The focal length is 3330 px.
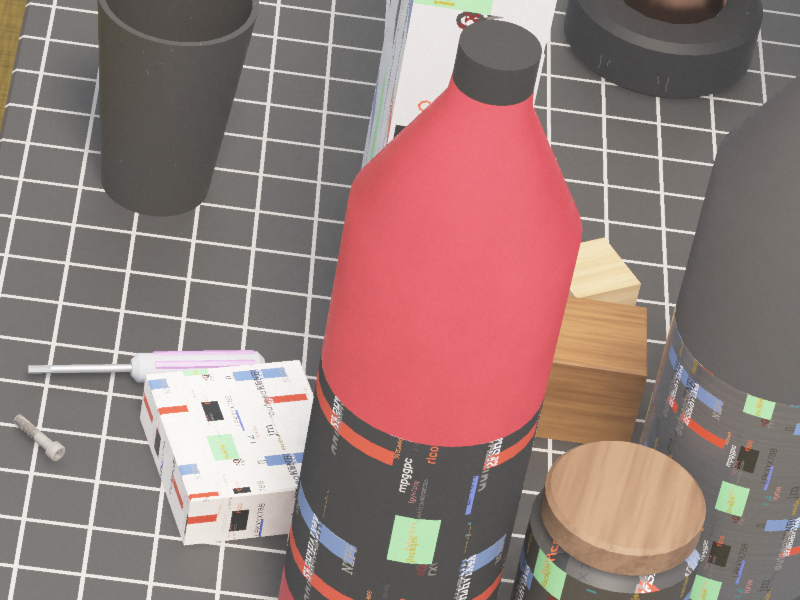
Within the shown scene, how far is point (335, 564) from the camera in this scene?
1.31 m

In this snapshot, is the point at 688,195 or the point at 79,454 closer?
the point at 79,454

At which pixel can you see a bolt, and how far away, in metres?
[50, 446], 1.437 metres

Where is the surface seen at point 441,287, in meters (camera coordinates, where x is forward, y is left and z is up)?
(1.204, -0.015, 0.005)

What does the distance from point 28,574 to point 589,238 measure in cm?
36.3

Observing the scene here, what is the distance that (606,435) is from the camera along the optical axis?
4.901 feet

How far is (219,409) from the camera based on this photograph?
1.44 m

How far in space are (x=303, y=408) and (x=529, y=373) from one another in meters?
0.22

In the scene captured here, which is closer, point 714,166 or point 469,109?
point 469,109

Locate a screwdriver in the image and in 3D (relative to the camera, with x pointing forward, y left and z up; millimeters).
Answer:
[162, 363], at (1478, 105, -28)

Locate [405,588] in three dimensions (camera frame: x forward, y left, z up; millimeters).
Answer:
(1303, -2, -113)

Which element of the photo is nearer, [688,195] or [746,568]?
[746,568]

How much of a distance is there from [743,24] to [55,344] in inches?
16.66

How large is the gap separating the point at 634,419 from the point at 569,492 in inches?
7.10

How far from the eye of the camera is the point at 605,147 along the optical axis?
1.67m

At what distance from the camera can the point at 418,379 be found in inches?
48.58

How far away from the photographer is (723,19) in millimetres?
1707

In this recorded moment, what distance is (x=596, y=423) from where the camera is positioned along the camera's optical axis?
1.49 meters

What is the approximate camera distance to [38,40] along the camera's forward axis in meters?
1.67
